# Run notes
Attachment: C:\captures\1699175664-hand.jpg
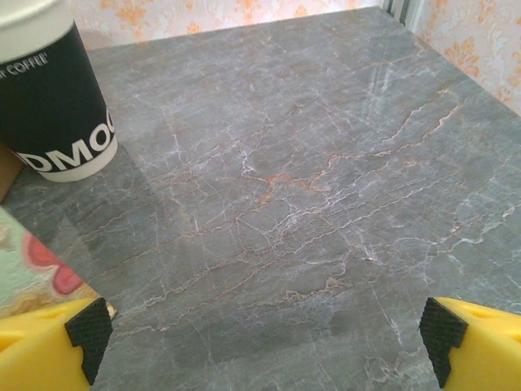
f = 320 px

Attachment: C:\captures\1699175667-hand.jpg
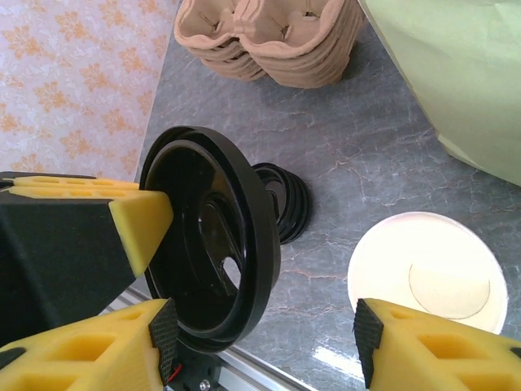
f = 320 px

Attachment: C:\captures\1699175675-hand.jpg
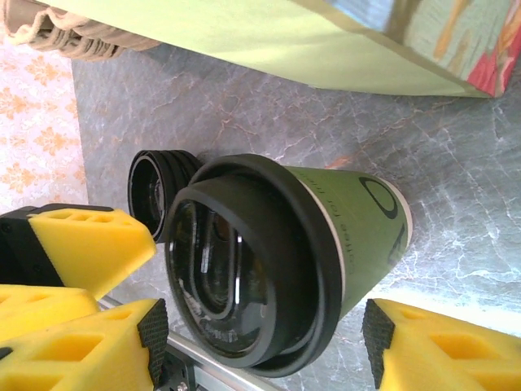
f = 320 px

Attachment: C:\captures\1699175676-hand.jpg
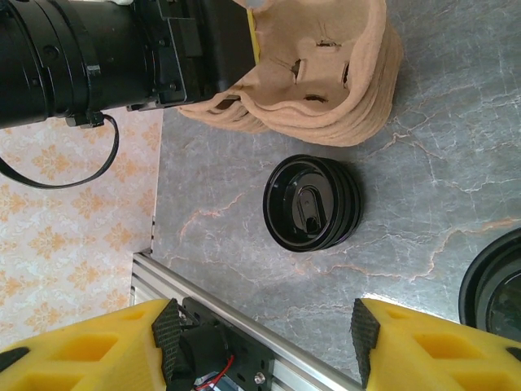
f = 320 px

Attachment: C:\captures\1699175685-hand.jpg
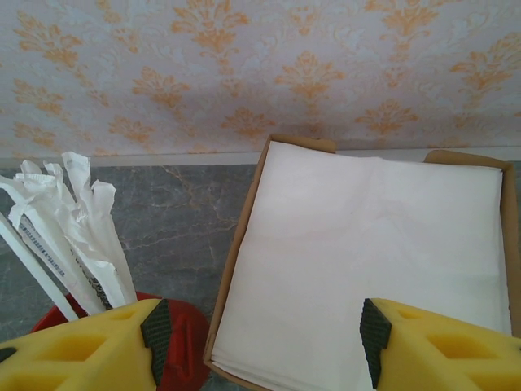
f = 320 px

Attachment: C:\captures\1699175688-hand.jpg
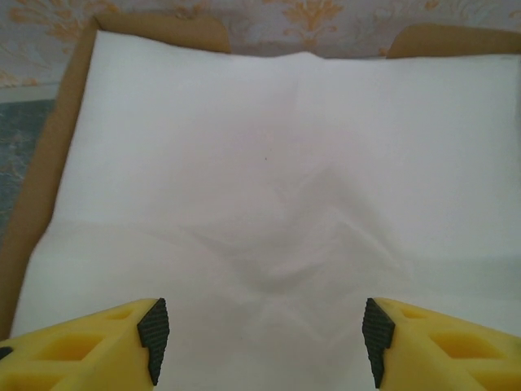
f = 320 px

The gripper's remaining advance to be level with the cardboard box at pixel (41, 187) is 2 in.
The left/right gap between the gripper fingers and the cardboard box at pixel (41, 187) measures 4 in left.
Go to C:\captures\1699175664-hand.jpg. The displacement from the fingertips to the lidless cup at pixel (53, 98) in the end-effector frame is 5 in left, 2 in up and 5 in forward.
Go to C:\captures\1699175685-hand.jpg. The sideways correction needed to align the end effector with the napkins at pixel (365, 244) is 3 in right.
